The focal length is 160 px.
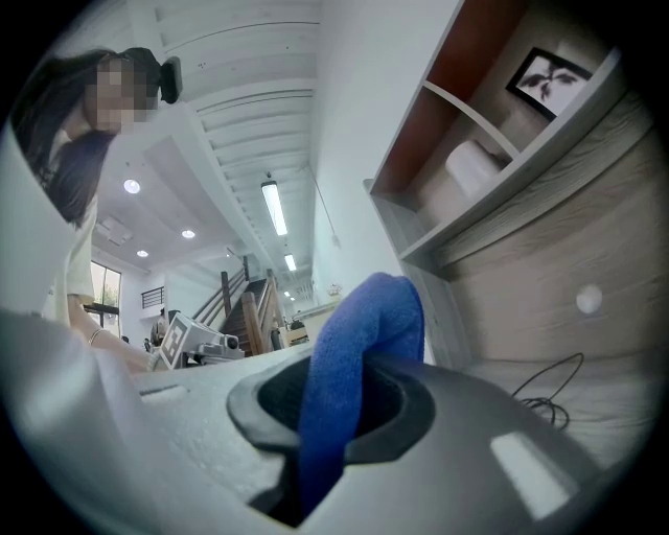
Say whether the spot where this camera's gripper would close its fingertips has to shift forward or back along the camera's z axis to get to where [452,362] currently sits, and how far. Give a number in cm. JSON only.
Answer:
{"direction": "forward", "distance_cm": 20.2}

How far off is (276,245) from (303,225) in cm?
90.1

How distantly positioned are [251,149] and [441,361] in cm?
235.9

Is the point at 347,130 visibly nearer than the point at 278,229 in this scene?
Yes

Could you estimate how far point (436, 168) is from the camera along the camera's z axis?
329 millimetres

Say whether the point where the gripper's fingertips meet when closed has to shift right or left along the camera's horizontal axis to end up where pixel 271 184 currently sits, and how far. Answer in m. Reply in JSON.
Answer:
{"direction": "left", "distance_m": 0.756}

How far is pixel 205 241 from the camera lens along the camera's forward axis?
2898 mm

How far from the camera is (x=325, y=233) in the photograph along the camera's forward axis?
1.93 m

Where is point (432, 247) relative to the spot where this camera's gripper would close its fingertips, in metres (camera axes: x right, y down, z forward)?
(0.248, -0.103, 0.249)

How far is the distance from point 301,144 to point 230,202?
3.933 feet

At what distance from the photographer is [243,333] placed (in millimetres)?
2462

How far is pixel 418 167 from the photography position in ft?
1.20

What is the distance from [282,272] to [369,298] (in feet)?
14.70

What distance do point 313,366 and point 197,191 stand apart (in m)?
3.17

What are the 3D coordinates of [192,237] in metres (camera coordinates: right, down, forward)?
(-2.992, -0.613, 2.602)

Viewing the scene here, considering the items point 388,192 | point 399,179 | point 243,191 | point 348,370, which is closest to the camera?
point 348,370

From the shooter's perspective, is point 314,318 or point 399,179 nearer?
point 399,179

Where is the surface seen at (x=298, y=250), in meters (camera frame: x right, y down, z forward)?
(-1.015, -0.455, 4.204)

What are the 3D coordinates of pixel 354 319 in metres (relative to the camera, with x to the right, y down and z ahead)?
(0.010, 0.028, 0.081)

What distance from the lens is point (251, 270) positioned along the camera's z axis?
4263mm

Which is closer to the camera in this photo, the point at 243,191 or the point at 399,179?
the point at 399,179

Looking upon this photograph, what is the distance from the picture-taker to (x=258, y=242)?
9.801 ft

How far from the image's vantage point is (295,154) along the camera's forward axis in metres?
1.75

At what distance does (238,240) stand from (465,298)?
4283 mm

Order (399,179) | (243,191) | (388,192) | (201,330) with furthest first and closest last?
(243,191) > (388,192) > (399,179) > (201,330)

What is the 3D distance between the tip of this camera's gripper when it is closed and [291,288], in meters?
4.57

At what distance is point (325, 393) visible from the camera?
6.6 cm
